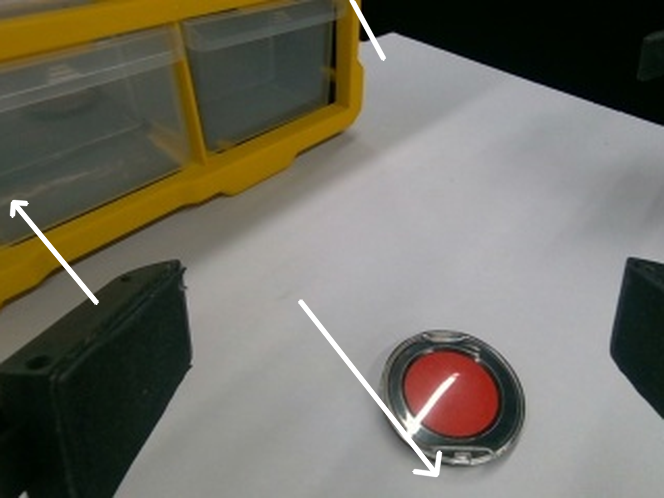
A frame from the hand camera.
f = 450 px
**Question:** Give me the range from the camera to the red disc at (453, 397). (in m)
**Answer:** 0.190

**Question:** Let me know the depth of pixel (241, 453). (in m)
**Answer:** 0.179

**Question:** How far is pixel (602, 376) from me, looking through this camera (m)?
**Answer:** 0.204

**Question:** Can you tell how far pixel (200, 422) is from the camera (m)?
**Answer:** 0.188

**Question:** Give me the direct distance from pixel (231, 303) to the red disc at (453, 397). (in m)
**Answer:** 0.117

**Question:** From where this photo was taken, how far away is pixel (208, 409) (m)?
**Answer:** 0.192

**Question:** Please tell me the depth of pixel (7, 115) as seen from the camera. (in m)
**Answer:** 0.195

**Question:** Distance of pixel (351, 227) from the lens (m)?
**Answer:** 0.278

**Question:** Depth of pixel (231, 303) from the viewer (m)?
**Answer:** 0.233

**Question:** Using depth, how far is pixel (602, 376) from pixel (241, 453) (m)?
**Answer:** 0.166

